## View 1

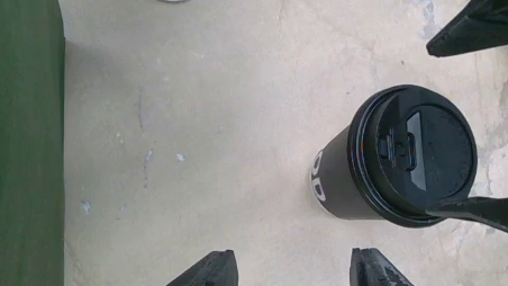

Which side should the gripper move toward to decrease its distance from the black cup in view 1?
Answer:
Right
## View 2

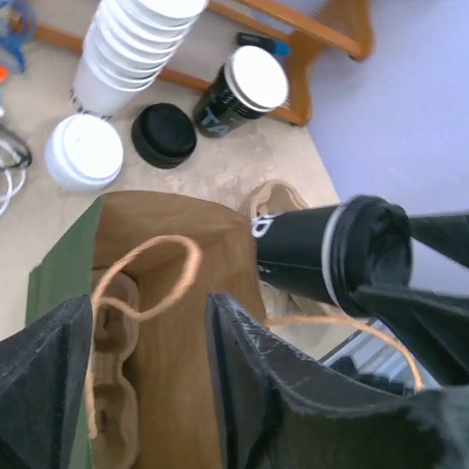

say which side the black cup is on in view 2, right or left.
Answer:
Right
